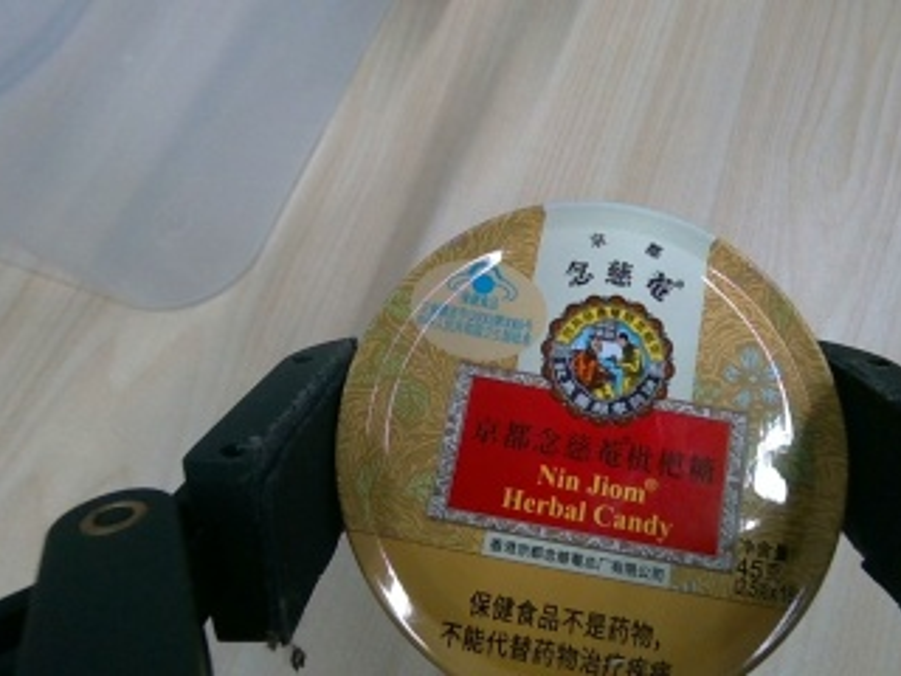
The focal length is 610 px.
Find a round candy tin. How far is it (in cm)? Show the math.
Pixel: (589, 440)
Endpoints: (339, 439), (843, 439)
Size in the image = 843 − 339 = 504 px
Physical size ≈ 6.6 cm
Distance = focal length × physical size / size in the image = 610 × 6.6 / 504 = 8.0 cm
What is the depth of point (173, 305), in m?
0.176
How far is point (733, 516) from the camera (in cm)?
7.7
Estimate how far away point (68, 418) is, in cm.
16.7
